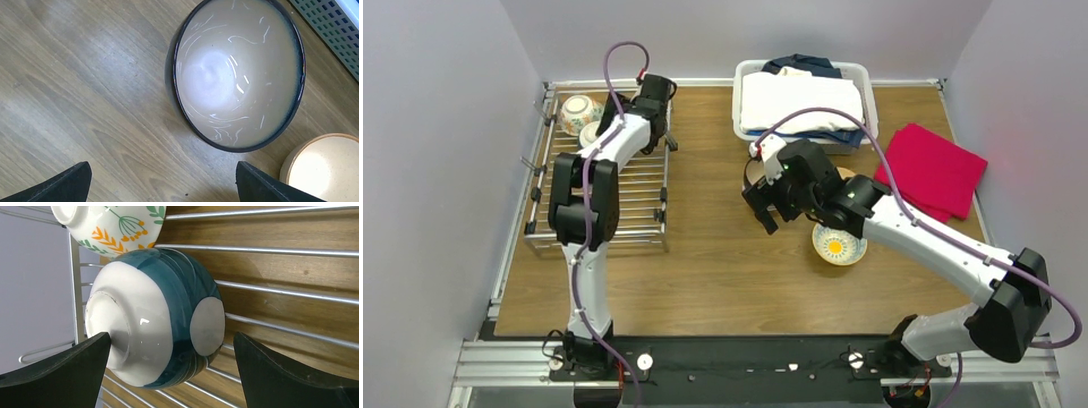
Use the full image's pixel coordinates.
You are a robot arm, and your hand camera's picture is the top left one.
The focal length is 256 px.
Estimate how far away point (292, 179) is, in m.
0.323
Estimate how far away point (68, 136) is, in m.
0.303
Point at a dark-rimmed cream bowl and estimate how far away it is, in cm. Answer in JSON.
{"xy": [236, 67], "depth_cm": 23.0}
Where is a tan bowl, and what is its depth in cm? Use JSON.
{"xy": [332, 171], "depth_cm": 32.0}
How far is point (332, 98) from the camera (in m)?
0.332
